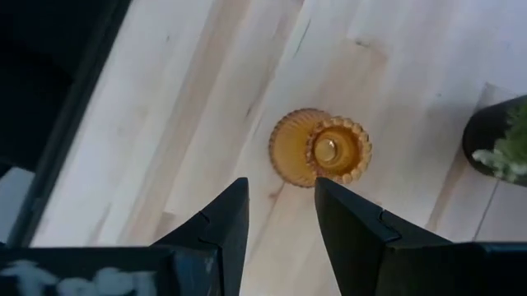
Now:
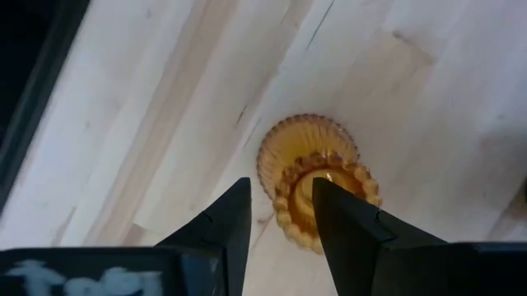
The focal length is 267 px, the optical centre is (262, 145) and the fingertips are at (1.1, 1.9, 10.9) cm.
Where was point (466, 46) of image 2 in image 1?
[407, 47]
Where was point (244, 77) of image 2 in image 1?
[248, 82]
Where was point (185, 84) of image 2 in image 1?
[201, 91]
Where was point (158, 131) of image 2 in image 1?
[181, 130]
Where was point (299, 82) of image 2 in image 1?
[291, 83]
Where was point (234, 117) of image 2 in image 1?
[242, 114]
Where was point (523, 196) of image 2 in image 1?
[462, 150]
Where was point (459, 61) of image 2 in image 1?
[404, 58]
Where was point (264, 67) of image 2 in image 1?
[263, 73]
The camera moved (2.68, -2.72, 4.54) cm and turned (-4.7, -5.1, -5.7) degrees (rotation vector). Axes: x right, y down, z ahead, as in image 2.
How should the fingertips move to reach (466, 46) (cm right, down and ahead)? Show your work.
Match in image 1: (407, 47)
Lens distortion: small
With the camera's turn undone = (407, 47) rotated by (4.7, 5.1, 5.7) degrees = (456, 33)
Parallax in y = 33 − 46 = -13 px
Pixels from centre = 33 − 145 = -112 px
Depth = (focal length × move down − pixels from centre × move ahead) ÷ parallax = (267 × (-2.72) − (-112) × 4.54) ÷ (-13) = (-726.24 − (-508.48)) ÷ (-13) = -217.76 ÷ (-13) = 16.8 cm
Right of the camera ≈ 13.1 cm
Down from the camera ≈ -6.3 cm
From the fingertips = (right, down, depth) − fingertips = (13.1, -6.3, 16.8) − (1.1, 1.9, 10.9) = (12.0, -8.2, 5.9) cm
Between the fingers? no
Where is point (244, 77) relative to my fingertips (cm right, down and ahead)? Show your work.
Match in image 1: (248, 82)
Lens distortion: small
With the camera's turn undone = (248, 82) rotated by (4.7, 5.1, 5.7) degrees = (279, 58)
Parallax in x = 279 − 244 = 35 px
Pixels from centre = 279 − 262 = 17 px
Depth = (focal length × move right − pixels from centre × move ahead) ÷ parallax = (267 × 2.68 − 17 × 4.54) ÷ 35 = (715.56 − 77.18) ÷ 35 = 638.38 ÷ 35 = 18.2 cm
Right of the camera = (x − centre x) × depth ÷ focal length = (244 − 262) × 18.2 ÷ 267 = -1.2 cm
Down from the camera = (y − centre y) × depth ÷ focal length = (77 − 145) × 18.2 ÷ 267 = -4.6 cm
From the fingertips = (right, down, depth) − fingertips = (-1.2, -4.6, 18.2) − (1.1, 1.9, 10.9) = (-2.3, -6.5, 7.3) cm
Between the fingers? no
